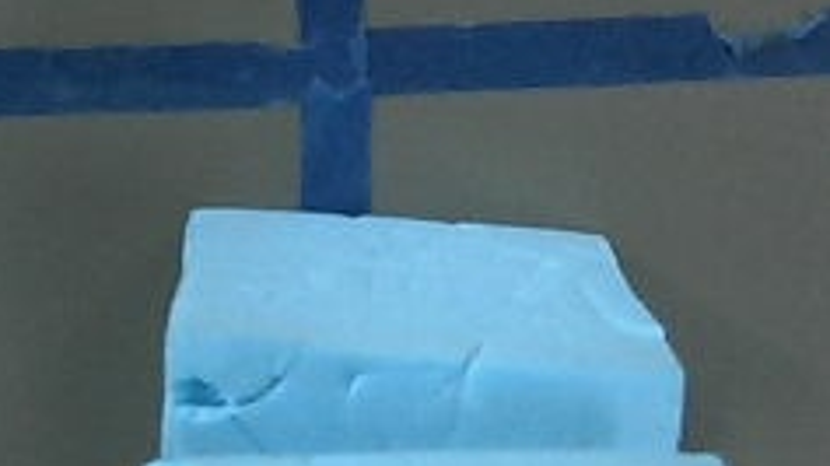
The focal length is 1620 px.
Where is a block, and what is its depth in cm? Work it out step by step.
Location: (327, 334)
Edges: (169, 332), (663, 332)
Size in the image = 663 - 169 = 494 px
Real size: about 5.9 cm
Distance from the camera = focal length * real size / size in the image = 1620 * 5.9 / 494 = 19.3 cm
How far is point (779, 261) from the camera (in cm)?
24.0
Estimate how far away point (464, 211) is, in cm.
23.9
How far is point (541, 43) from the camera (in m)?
0.233
